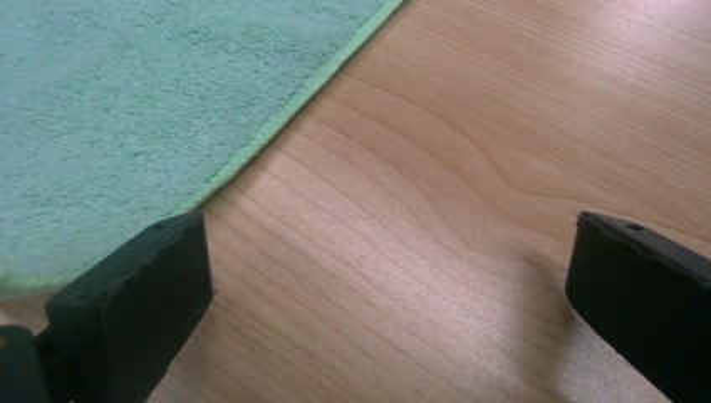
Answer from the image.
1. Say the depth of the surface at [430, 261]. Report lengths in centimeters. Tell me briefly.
The surface at [430, 261] has a depth from the camera of 10.6 cm.
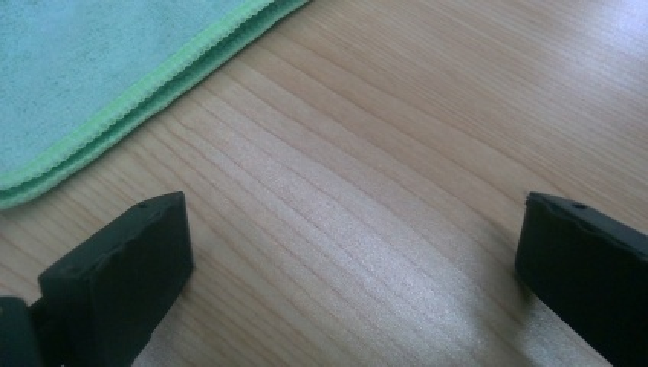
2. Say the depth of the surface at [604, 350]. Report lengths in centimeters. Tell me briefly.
The surface at [604, 350] has a depth from the camera of 6.3 cm.
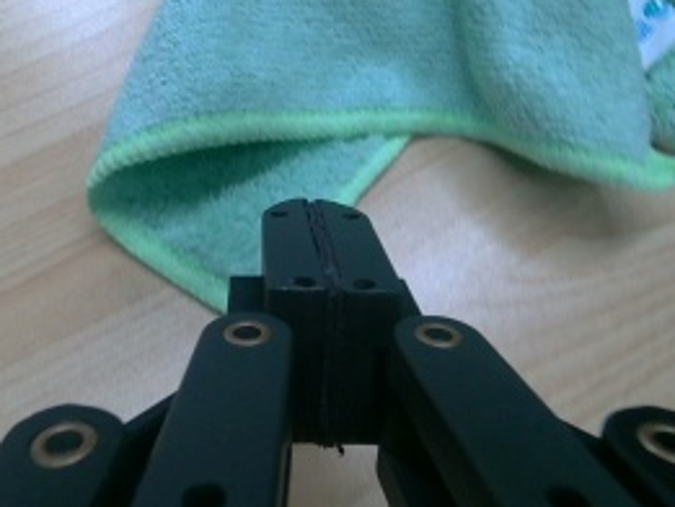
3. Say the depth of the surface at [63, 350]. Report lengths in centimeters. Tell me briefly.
The surface at [63, 350] has a depth from the camera of 12.2 cm.
